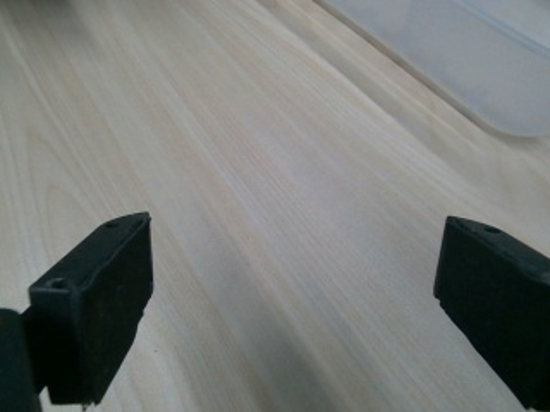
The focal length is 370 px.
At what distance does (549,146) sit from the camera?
0.182m

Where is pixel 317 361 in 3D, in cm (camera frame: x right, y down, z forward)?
(1.5, 5.6, 13.5)

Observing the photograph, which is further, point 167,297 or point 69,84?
point 69,84

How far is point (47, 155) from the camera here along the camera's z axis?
0.186 meters

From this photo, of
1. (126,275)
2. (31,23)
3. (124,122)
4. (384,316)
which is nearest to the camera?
(126,275)

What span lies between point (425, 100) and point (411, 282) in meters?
0.102

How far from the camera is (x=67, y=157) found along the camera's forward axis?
186mm

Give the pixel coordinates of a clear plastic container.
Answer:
[495,60]

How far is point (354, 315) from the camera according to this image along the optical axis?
14.3 cm

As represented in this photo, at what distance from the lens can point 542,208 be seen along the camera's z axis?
16.5 centimetres

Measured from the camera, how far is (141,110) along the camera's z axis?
0.201m

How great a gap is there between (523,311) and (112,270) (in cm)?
7.8

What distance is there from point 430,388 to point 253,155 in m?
0.121

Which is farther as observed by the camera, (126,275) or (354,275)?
(354,275)

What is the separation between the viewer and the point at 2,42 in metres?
0.236

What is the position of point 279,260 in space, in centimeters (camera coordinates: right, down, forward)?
(0.2, 2.2, 15.5)

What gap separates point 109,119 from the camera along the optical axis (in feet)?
0.650

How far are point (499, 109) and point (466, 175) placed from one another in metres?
0.034
